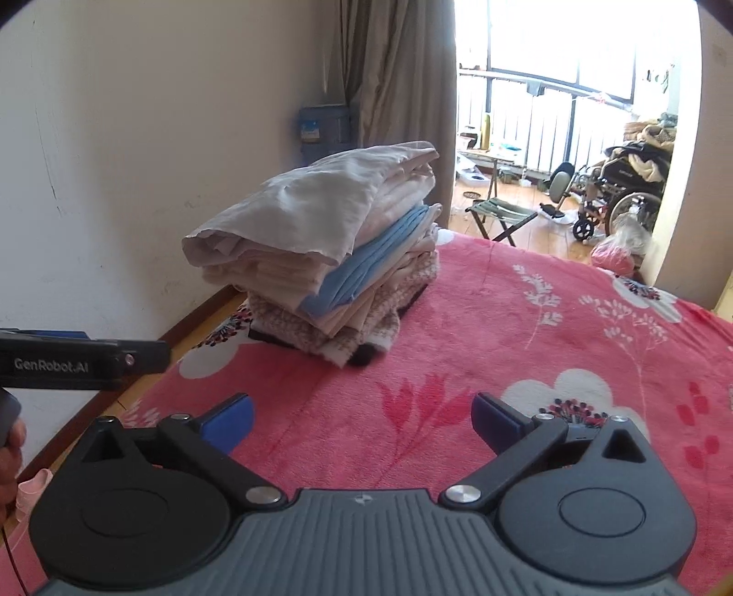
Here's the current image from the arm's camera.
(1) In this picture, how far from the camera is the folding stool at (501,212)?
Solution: 1509 mm.
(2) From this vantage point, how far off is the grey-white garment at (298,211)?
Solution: 332 mm.
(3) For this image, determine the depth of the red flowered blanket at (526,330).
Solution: 529 mm.
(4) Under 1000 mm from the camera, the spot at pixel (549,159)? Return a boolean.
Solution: False
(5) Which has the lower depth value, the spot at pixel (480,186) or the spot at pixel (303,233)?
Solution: The spot at pixel (303,233).
